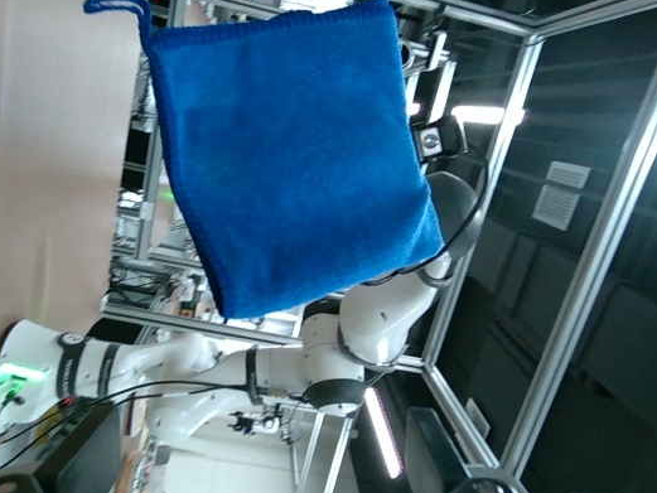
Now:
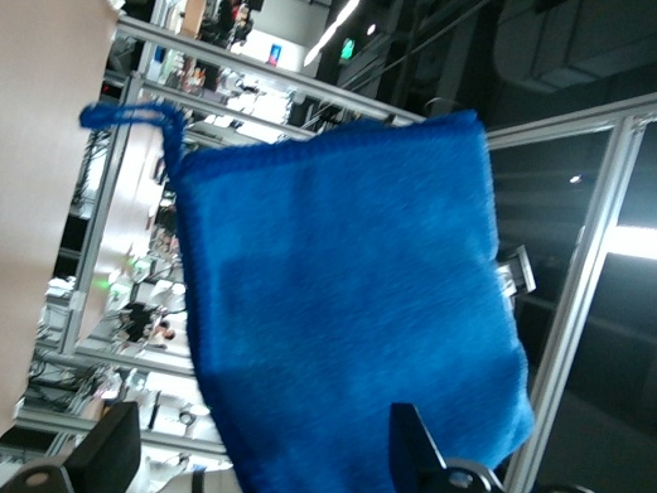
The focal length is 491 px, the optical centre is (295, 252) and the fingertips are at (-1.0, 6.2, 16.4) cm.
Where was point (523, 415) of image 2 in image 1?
[425, 237]
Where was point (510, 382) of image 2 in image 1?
[410, 210]
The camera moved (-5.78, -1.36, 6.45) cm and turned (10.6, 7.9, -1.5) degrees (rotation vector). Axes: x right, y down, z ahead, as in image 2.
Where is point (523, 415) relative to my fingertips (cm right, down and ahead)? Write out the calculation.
Same point in image 1: (425, 237)
Lens distortion: small
With the camera's turn undone = (425, 237) rotated by (-10.6, -7.9, 1.5) degrees = (355, 330)
Shift in x = 355 - 523 = -168 px
Pixels from centre = 355 - 295 = 60 px
Depth = (focal length * move right - pixels from centre * move ahead) / shift = (491 * (-5.78) - 60 * 6.45) / (-168) = (-2837.98 - 387) / (-168) = -3224.98 / (-168) = 19.2 cm
Right of the camera = (x - centre x) * depth / focal length = (523 - 295) * 19.2 / 491 = 8.9 cm
Down from the camera = (y - centre y) * depth / focal length = (415 - 252) * 19.2 / 491 = 6.4 cm
Offset = (right, down, depth) - fingertips = (8.9, 6.4, 19.2) - (-1.0, 6.2, 16.4) = (9.9, 0.2, 2.8) cm
Between the fingers? no
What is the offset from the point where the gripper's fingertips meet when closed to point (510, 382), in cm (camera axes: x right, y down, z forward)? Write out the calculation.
Same point in image 1: (410, 210)
Lens distortion: small
With the camera's turn undone = (410, 210) rotated by (-10.6, -7.9, 1.5) degrees = (340, 303)
Shift in x = 340 - 510 = -170 px
Pixels from centre = 340 - 295 = 45 px
Depth = (focal length * move right - pixels from centre * move ahead) / shift = (491 * (-5.78) - 45 * 6.45) / (-170) = (-2837.98 - 290.25) / (-170) = -3128.23 / (-170) = 18.4 cm
Right of the camera = (x - centre x) * depth / focal length = (510 - 295) * 18.4 / 491 = 8.1 cm
Down from the camera = (y - centre y) * depth / focal length = (382 - 252) * 18.4 / 491 = 4.9 cm
Offset = (right, down, depth) - fingertips = (8.1, 4.9, 18.4) - (-1.0, 6.2, 16.4) = (9.1, -1.3, 2.0) cm
Between the fingers? no
